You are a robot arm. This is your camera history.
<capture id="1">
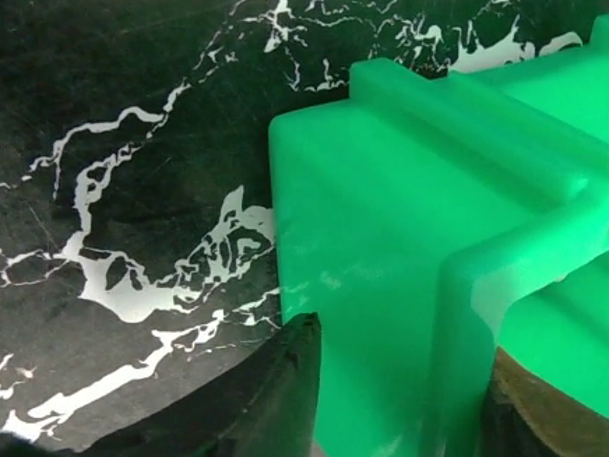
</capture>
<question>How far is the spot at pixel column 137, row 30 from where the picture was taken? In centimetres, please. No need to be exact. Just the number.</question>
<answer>12</answer>
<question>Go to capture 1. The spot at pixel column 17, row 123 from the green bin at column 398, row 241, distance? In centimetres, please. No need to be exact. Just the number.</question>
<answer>7</answer>
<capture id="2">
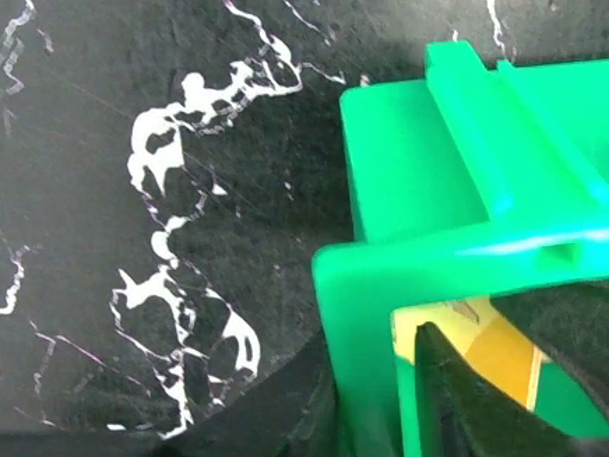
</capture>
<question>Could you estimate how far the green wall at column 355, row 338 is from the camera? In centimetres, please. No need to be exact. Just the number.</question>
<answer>11</answer>
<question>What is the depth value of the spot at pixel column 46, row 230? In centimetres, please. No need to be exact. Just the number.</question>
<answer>21</answer>
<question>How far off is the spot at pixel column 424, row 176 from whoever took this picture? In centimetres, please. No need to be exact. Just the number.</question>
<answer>13</answer>
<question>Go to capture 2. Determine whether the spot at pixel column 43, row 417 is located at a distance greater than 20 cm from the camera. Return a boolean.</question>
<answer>true</answer>
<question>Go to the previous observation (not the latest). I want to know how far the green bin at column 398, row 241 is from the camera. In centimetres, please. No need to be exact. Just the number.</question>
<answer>10</answer>
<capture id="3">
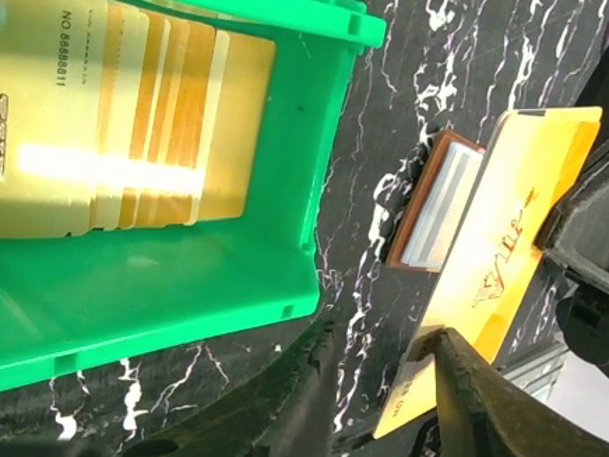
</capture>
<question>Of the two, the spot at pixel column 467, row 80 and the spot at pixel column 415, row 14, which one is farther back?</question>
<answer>spot at pixel column 467, row 80</answer>
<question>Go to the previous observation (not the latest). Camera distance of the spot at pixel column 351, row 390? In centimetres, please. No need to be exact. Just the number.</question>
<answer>11</answer>
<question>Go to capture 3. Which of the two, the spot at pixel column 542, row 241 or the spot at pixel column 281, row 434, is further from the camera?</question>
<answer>spot at pixel column 542, row 241</answer>
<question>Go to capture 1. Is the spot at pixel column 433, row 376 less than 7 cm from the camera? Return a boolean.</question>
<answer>false</answer>
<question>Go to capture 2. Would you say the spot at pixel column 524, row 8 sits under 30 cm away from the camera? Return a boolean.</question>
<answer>true</answer>
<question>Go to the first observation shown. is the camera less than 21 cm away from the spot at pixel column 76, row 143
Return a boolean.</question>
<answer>true</answer>
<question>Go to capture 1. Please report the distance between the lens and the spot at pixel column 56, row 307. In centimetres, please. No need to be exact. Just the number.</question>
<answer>14</answer>
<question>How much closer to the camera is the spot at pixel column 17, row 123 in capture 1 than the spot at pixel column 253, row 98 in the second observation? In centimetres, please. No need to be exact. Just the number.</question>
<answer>7</answer>
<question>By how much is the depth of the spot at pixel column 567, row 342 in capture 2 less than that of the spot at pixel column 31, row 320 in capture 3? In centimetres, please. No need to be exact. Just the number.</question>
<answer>7</answer>
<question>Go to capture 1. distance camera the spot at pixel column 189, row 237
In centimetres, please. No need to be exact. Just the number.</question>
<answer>15</answer>
